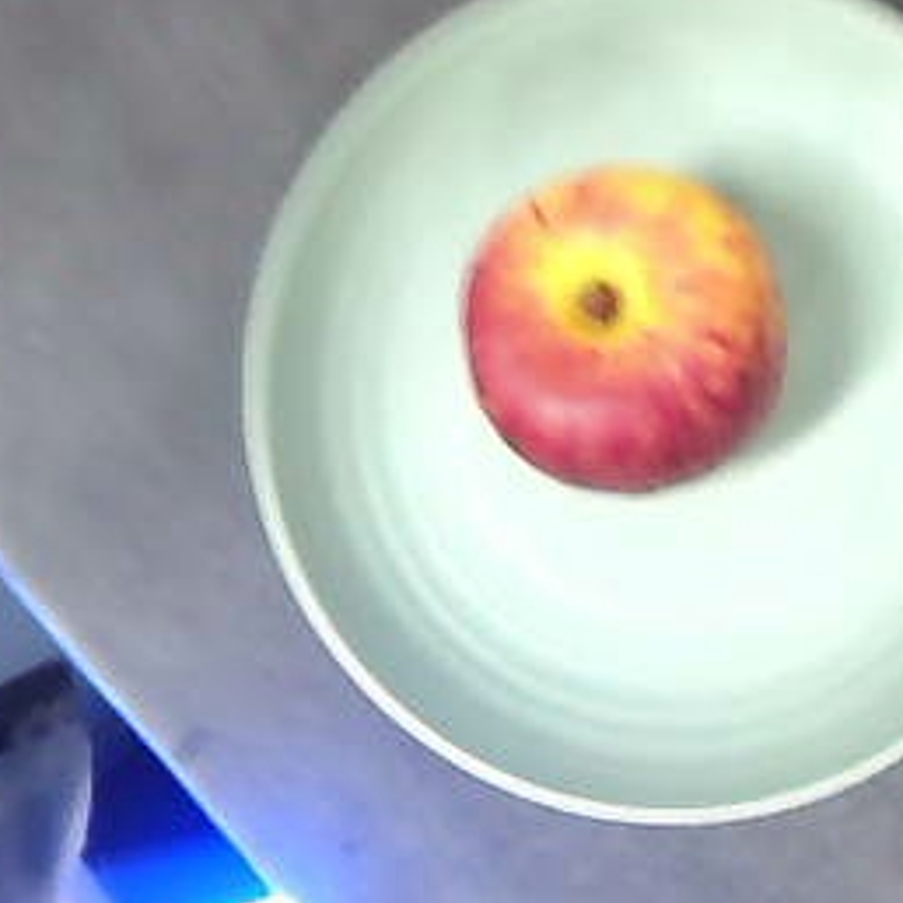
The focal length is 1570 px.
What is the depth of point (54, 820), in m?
0.100
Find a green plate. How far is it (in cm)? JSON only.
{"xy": [726, 645], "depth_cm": 37.7}
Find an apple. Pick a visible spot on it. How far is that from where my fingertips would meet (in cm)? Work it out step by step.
Where the fingertips would meet: at (645, 708), depth ≈ 13.4 cm
Apple: at (624, 302), depth ≈ 32.1 cm
Ahead = object depth - fingertip depth = 32.1 - 13.4 = 18.7 cm
Right of the fingertips ≈ -0.4 cm
Down from the fingertips ≈ -4.7 cm
Total distance = sqrt(ahead^2 + right^2 + down^2) = sqrt(18.7^2 + (-0.4)^2 + (-4.7)^2) = 19.3 cm
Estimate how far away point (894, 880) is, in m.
0.377
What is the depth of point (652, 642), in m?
0.378
